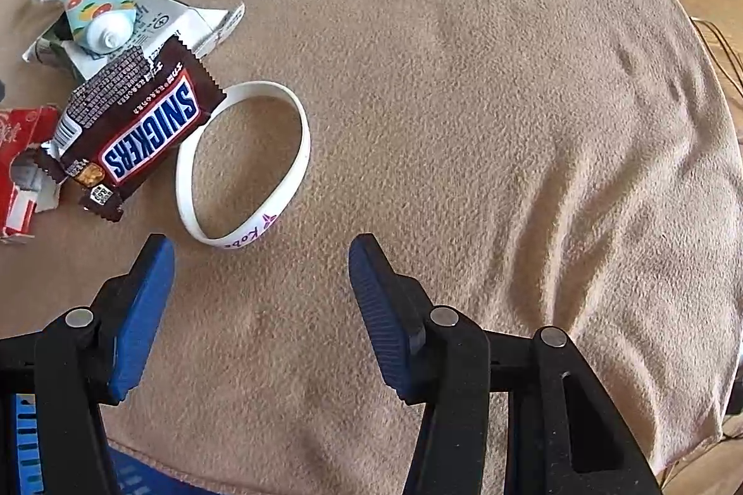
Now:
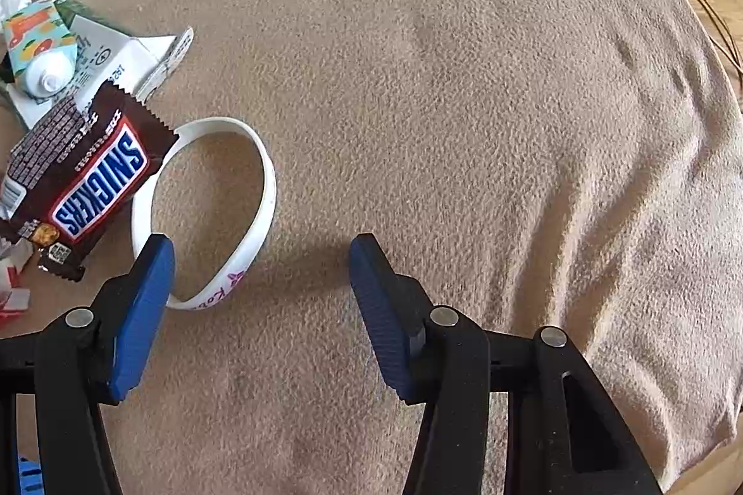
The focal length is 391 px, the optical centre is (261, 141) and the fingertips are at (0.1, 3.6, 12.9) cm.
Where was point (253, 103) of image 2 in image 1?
[294, 74]
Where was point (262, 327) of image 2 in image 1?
[288, 268]
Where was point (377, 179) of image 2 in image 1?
[399, 144]
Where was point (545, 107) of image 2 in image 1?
[548, 98]
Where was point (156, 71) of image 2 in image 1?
[209, 38]
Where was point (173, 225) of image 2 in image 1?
[213, 174]
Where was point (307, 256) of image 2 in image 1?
[334, 206]
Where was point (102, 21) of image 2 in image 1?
out of view
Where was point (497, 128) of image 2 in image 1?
[505, 111]
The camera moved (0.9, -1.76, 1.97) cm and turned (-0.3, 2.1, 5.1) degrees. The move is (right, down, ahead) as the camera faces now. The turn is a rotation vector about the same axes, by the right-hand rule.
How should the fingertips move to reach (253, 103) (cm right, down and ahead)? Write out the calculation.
Match in image 1: (294, 74)
Lens distortion: small
Corrected for the turn = (294, 74) rotated by (0.3, -2.1, -5.1) degrees = (273, 70)
Parallax in y = 70 - 103 = -33 px
Pixels from centre = 70 - 141 = -71 px
Depth = (focal length * move down - pixels from centre * move ahead) / parallax = (391 * (-1.76) - (-71) * 1.97) / (-33) = (-688.16 - (-139.87)) / (-33) = -548.29 / (-33) = 16.6 cm
Right of the camera = (x - centre x) * depth / focal length = (253 - 261) * 16.6 / 391 = -0.3 cm
Down from the camera = (y - centre y) * depth / focal length = (103 - 141) * 16.6 / 391 = -1.6 cm
From the fingertips = (right, down, depth) - fingertips = (-0.3, -1.6, 16.6) - (0.1, 3.6, 12.9) = (-0.4, -5.2, 3.7) cm
Between the fingers? no
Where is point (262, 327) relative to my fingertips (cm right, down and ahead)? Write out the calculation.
Match in image 1: (288, 268)
Lens distortion: too large to triangulate
Depth by eye ~ 12.4 cm
Right of the camera ~ 0.1 cm
Down from the camera ~ 6.4 cm
From the fingertips = (right, down, depth) - fingertips = (0.1, 6.4, 12.4) - (0.1, 3.6, 12.9) = (0.0, 2.8, -0.5) cm
Between the fingers? no
